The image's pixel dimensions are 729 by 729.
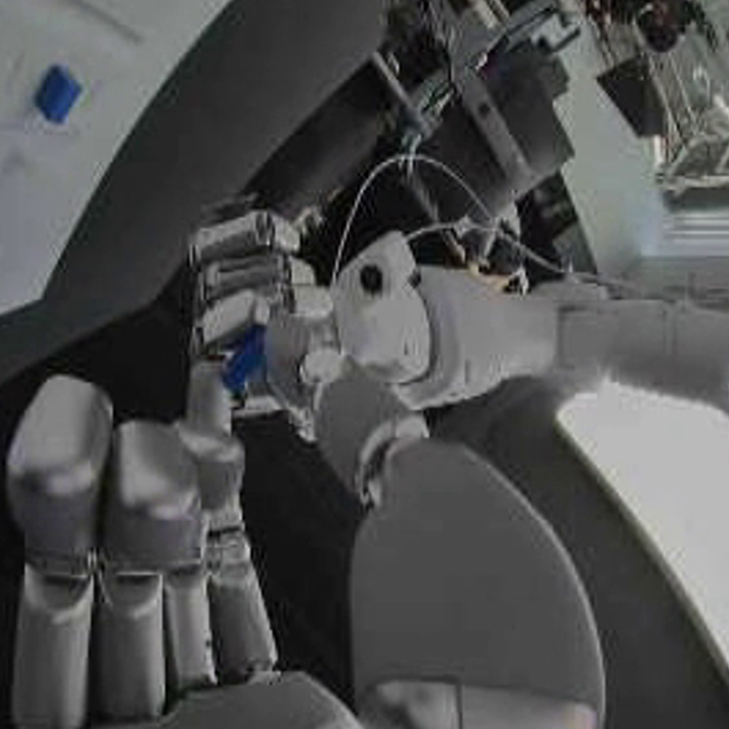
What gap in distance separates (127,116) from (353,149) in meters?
1.300

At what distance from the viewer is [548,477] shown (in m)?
2.156

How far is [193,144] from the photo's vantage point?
37.3 centimetres

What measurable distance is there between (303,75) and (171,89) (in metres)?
0.255

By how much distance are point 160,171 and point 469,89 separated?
1.097 m

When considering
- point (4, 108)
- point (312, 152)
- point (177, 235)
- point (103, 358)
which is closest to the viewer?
point (4, 108)

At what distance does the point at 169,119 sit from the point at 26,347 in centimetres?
27.7

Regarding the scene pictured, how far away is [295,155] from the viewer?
1.306 meters

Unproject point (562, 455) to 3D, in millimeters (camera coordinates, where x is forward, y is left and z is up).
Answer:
(2184, -1264, -396)

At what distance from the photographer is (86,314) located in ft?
1.458

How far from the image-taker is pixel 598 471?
1.863 m

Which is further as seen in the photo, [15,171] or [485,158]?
[485,158]

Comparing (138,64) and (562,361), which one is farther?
(562,361)

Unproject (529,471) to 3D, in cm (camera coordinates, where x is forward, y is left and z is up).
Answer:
(228.4, -108.7, -50.6)

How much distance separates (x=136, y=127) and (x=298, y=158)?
115.2 centimetres

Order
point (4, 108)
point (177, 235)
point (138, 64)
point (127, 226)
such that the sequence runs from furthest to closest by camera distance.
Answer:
point (177, 235)
point (127, 226)
point (138, 64)
point (4, 108)

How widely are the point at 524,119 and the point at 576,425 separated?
62.28 inches

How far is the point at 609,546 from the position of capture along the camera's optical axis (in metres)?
1.639

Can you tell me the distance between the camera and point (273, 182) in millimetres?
1365

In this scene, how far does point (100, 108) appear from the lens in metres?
0.197

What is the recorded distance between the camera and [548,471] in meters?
2.183

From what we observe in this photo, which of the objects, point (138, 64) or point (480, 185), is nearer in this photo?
point (138, 64)

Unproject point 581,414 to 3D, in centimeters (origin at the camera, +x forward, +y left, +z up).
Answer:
(222.7, -141.0, -19.0)
